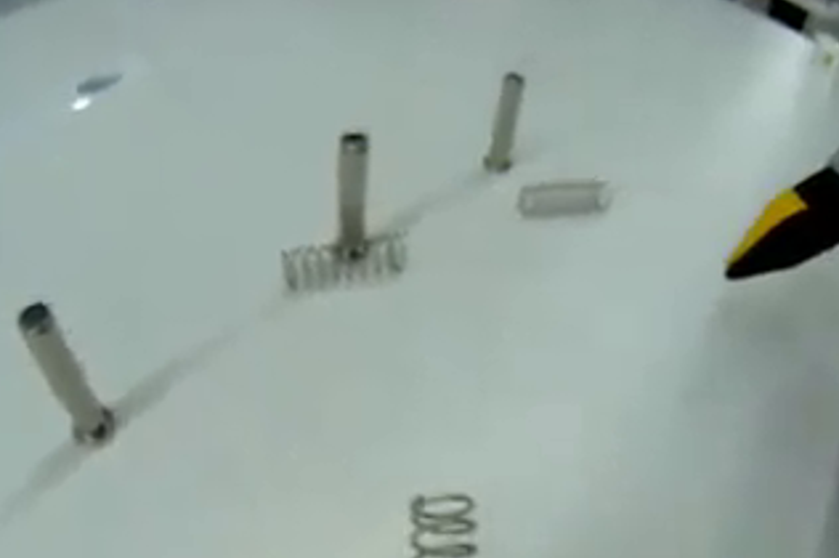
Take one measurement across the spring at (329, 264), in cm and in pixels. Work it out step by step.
True span: about 5.3 cm
Endpoints: (286, 271), (404, 254)
Apparent span = sqrt((404 - 286)^2 + (271 - 254)^2) = 119 px
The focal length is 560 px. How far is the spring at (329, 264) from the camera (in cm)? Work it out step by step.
Distance from the camera = focal length * true span / apparent span = 560 * 5.3 / 119 = 24.9 cm
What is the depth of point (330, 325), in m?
0.220
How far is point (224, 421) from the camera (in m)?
0.186
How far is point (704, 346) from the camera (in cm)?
23.8
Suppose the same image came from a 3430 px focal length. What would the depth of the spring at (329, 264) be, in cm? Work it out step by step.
Distance from the camera = focal length * true span / apparent span = 3430 * 5.3 / 119 = 152.8 cm
